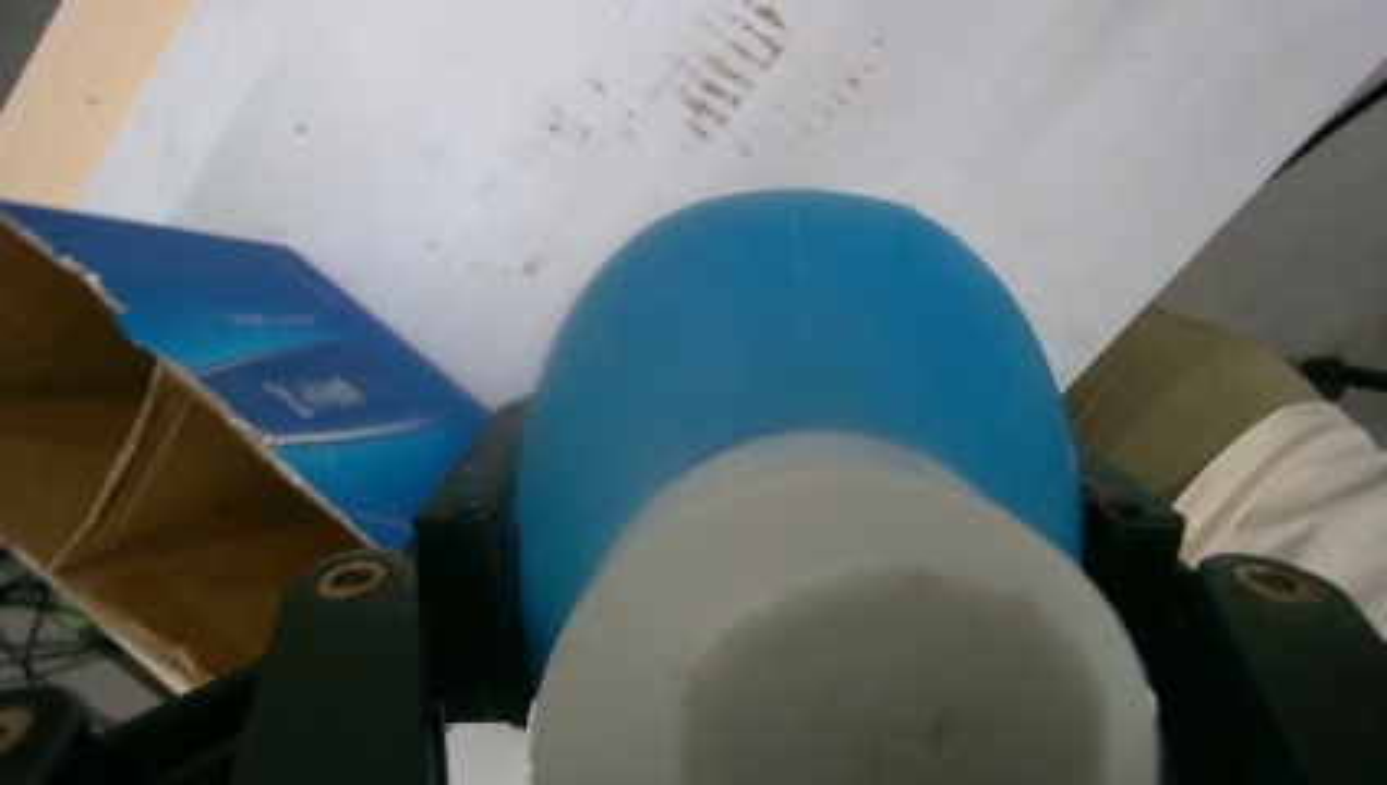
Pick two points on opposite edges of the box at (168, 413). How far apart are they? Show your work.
Actual size ≈ 18.6 cm
Endpoints: (40, 570), (295, 259)
Apparent size = √((295 − 40)² + (570 − 259)²) = 402 px
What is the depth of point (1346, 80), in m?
0.328
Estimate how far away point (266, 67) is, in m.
0.395
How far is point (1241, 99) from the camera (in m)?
0.335
